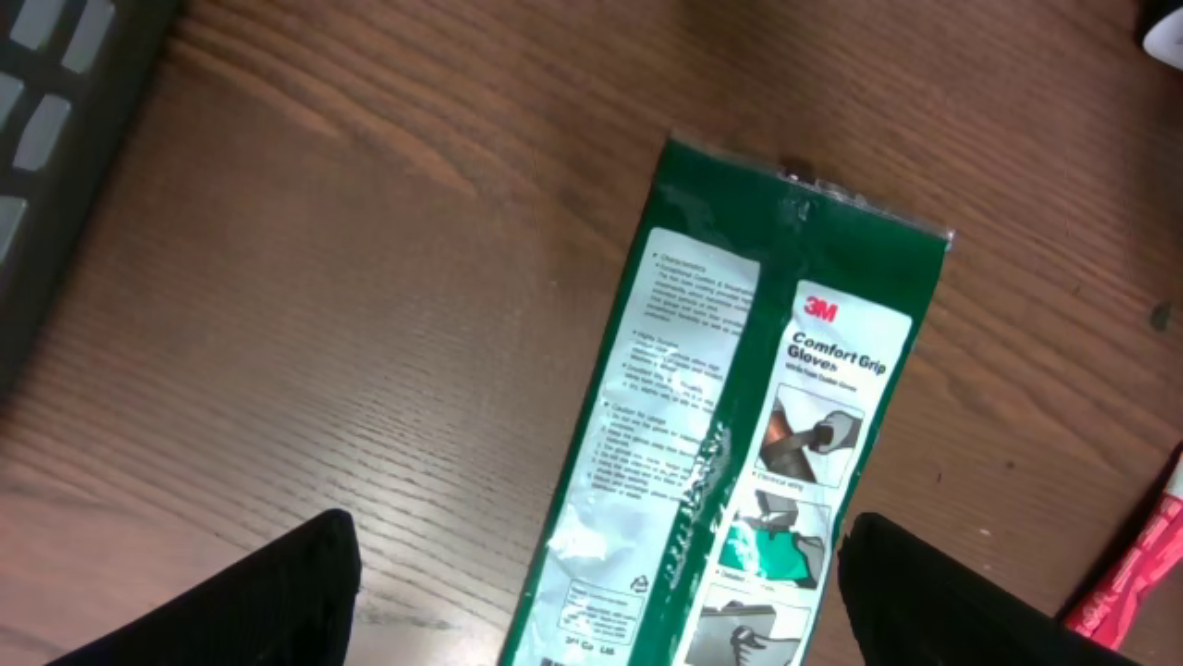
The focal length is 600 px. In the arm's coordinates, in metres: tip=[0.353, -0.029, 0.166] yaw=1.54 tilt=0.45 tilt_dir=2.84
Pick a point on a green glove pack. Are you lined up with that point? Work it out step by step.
Green glove pack: at (779, 283)
Spot straight below the gripper: (541, 400)
Offset right in the picture ≈ 0.102 m
Offset up in the picture ≈ 0.053 m
Picture right, in the arm's axes = (cos(yaw), sin(yaw)) = (cos(1.54), sin(1.54)) = (0.031, 1.000)
Picture up, in the arm's axes = (-sin(yaw), cos(yaw)) = (-1.000, 0.031)
Move = offset right * picture right + offset up * picture up = 0.102 * (0.031, 1.000) + 0.053 * (-1.000, 0.031) = (-0.050, 0.104) m
Goal = tip + move = (0.353, -0.029) + (-0.050, 0.104) = (0.303, 0.075) m
Length of the move = sqrt((-0.050)^2 + 0.104^2) = 0.115 m
Lined up (within 0.02 m)? 0.115 >= 0.02, so no
